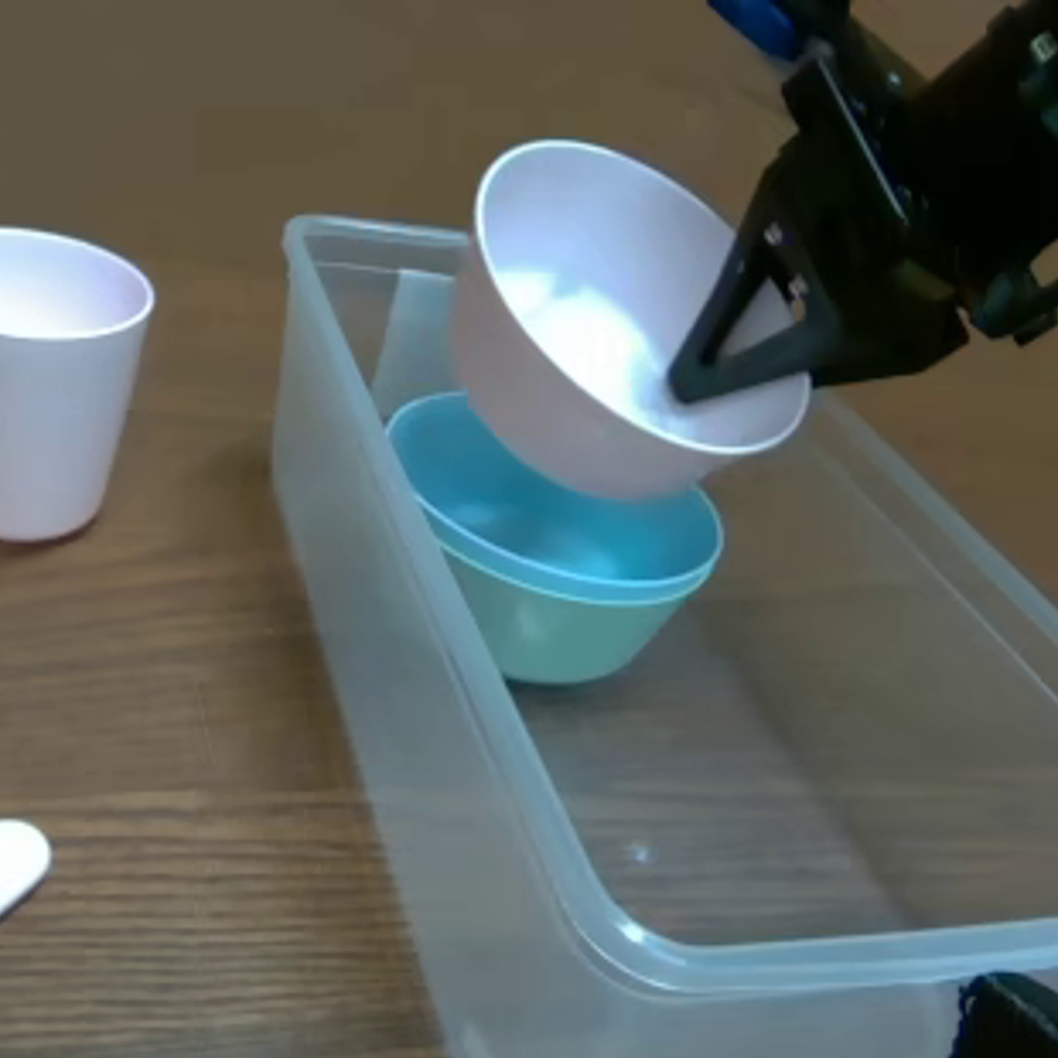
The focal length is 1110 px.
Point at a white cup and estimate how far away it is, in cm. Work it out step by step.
Location: (22, 305)
Edges: (23, 230), (23, 540)
Apparent span = 540 − 230 = 310 px
True span ≈ 10.2 cm
Distance = focal length × true span / apparent span = 1110 × 10.2 / 310 = 36.5 cm
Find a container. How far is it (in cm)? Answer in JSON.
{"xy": [865, 803], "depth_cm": 37.0}
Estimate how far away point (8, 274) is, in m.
0.366
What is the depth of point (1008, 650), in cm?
31.7
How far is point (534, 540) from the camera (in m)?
0.408
